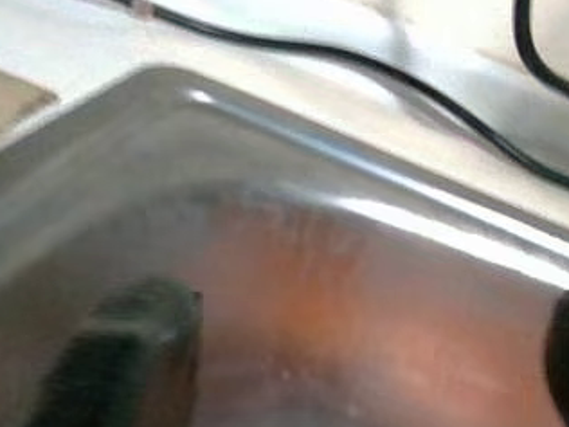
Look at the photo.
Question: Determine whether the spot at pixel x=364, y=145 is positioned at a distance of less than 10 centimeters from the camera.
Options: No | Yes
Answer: No

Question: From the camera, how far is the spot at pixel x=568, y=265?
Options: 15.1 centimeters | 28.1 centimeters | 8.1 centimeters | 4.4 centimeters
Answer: 28.1 centimeters

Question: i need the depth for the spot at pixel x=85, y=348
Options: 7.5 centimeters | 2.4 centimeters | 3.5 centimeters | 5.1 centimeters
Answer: 7.5 centimeters

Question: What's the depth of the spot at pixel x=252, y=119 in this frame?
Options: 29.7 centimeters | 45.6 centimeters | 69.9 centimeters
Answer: 29.7 centimeters

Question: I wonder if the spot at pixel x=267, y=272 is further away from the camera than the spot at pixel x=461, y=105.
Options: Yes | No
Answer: No

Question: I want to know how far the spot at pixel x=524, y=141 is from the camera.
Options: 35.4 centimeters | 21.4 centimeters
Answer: 35.4 centimeters

